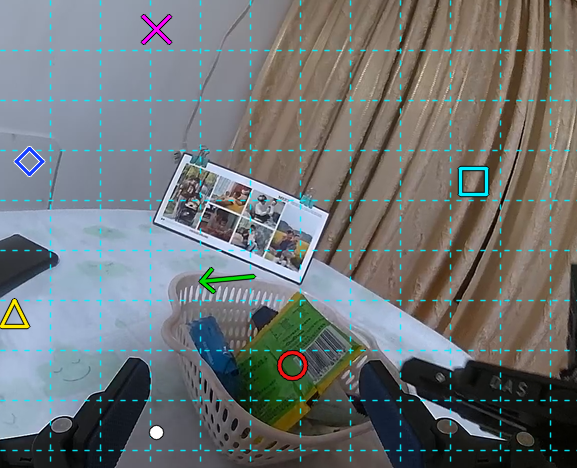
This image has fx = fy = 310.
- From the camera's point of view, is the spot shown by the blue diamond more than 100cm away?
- Nope
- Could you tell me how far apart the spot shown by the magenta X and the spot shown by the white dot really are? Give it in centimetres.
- 105.5cm
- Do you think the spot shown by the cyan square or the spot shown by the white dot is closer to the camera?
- The spot shown by the white dot
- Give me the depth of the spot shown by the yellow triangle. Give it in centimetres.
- 16.6cm
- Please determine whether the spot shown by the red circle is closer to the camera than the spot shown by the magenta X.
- Yep
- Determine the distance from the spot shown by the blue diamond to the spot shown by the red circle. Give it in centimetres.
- 87.9cm
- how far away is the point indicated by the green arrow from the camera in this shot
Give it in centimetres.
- 23.4cm
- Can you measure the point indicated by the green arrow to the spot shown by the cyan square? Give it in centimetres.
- 92.9cm
